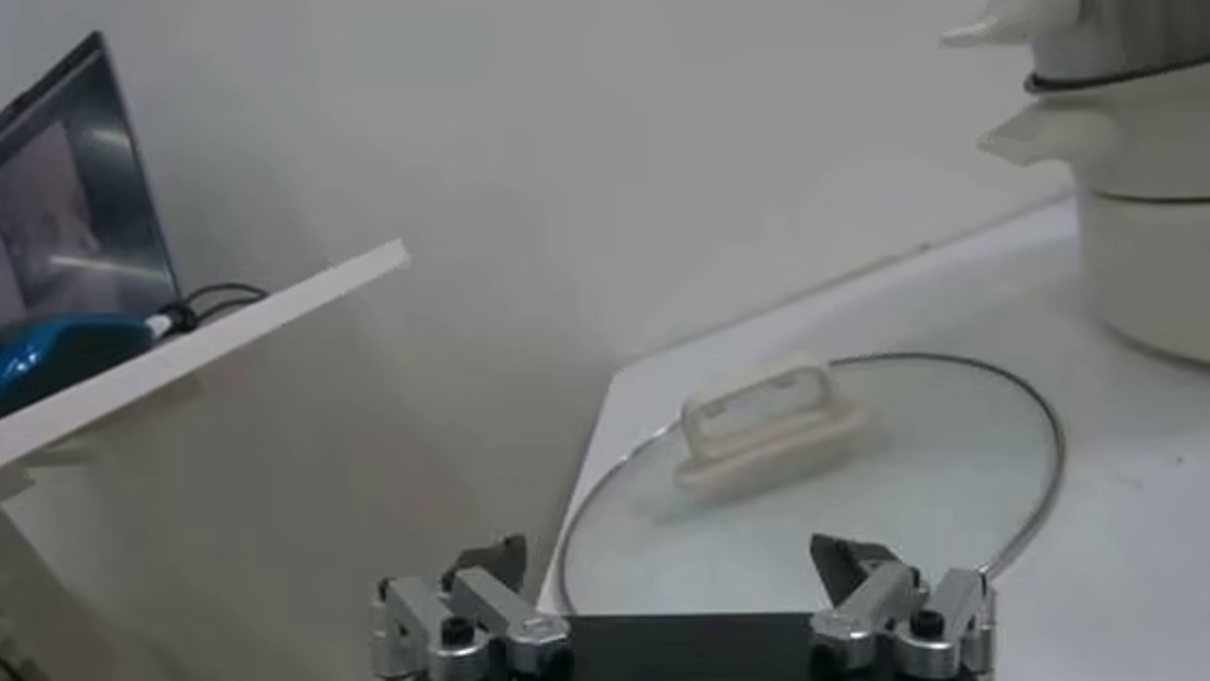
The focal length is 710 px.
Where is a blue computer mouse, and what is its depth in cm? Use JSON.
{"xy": [35, 356], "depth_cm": 31.6}
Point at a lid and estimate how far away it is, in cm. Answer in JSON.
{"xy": [939, 490], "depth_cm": 35.2}
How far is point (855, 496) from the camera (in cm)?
37.5
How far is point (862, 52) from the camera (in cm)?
62.5
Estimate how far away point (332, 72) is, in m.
0.680
